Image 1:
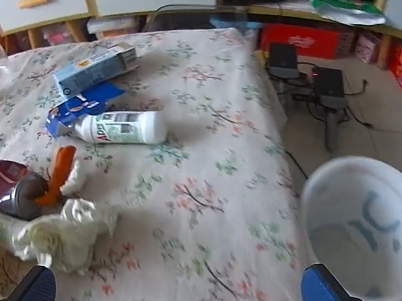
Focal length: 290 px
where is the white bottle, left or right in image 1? Left
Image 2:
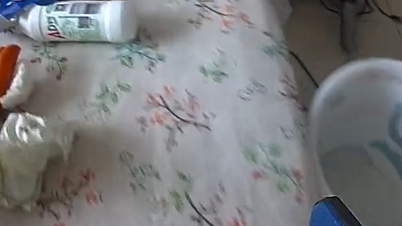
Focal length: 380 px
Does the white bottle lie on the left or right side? Left
